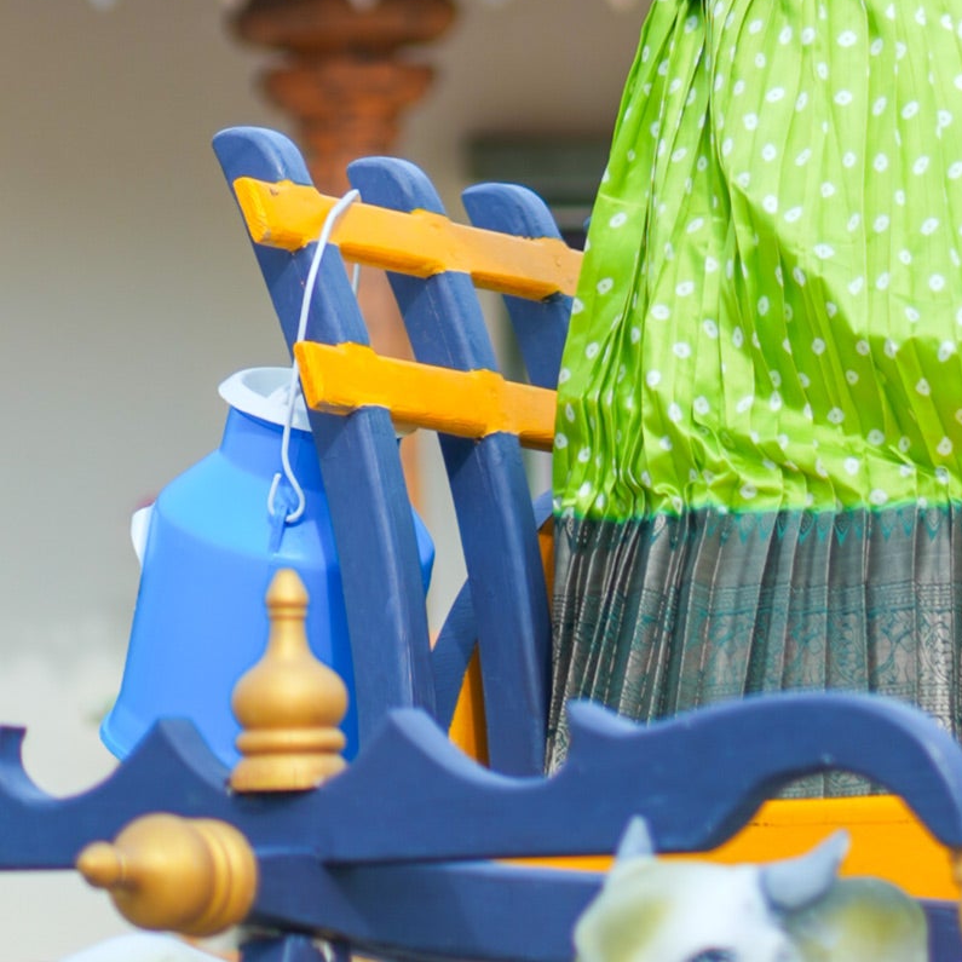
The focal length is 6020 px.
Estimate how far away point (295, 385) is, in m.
5.356
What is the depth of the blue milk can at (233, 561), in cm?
539.4
